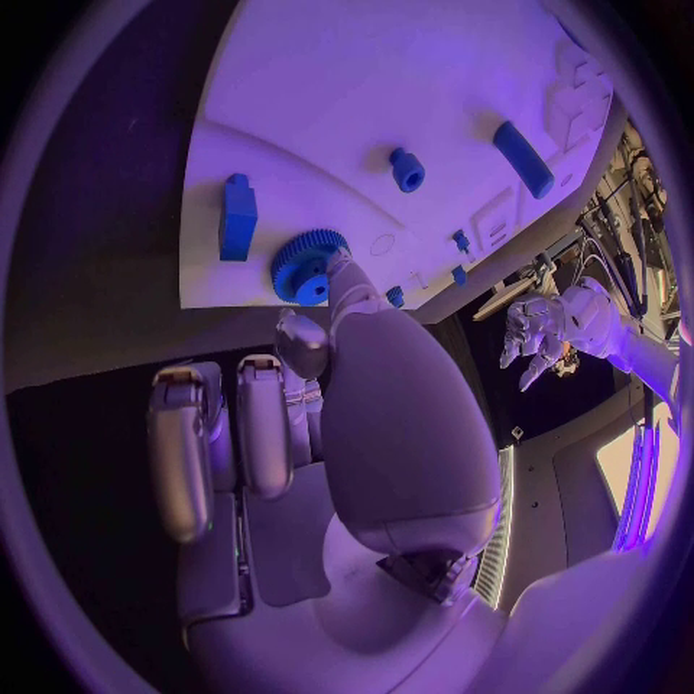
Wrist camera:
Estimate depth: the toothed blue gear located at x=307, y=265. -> 0.120m
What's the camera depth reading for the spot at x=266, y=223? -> 0.094m
